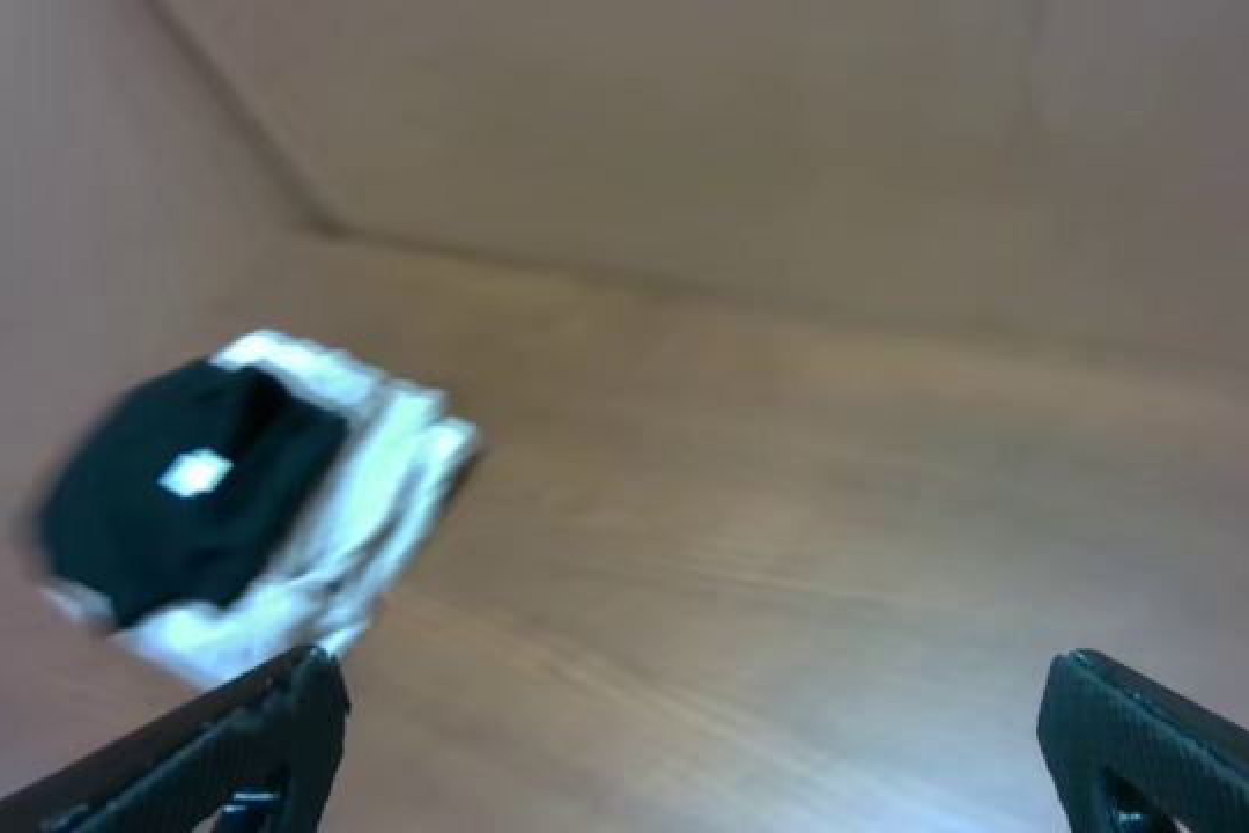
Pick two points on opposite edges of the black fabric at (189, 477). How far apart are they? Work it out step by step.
Physical size ≈ 20.0 cm
Edges: (111, 598), (259, 371)
Size in the image = √((259 − 111)² + (598 − 371)²) = 271 px
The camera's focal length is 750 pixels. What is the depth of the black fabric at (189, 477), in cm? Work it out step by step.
Distance = focal length × physical size / size in the image = 750 × 20.0 / 271 = 55.4 cm
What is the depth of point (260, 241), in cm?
101.5
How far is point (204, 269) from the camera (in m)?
0.96
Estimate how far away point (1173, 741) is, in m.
0.07
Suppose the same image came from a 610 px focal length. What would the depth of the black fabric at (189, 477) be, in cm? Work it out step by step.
Distance = focal length × physical size / size in the image = 610 × 20.0 / 271 = 45.0 cm
